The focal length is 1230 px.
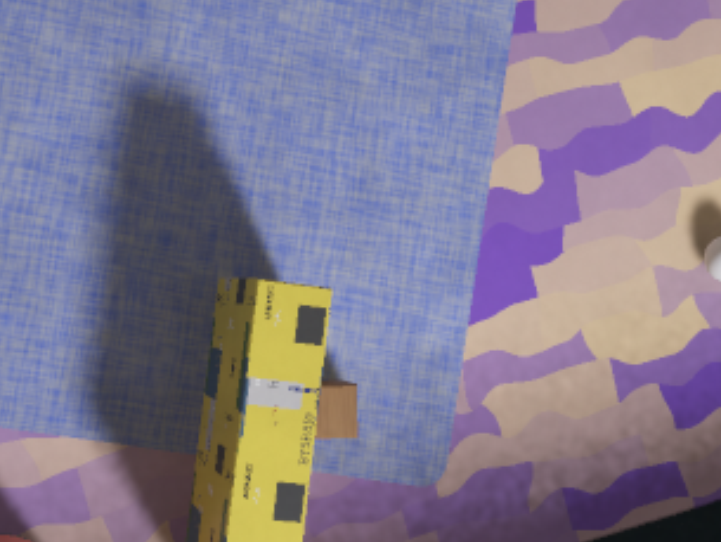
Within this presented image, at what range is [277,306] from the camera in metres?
0.615

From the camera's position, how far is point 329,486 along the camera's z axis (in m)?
0.727

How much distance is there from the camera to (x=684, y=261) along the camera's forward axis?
2.622 feet

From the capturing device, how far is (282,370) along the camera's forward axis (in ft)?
2.021

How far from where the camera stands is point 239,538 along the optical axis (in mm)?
609

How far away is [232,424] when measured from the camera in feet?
2.045
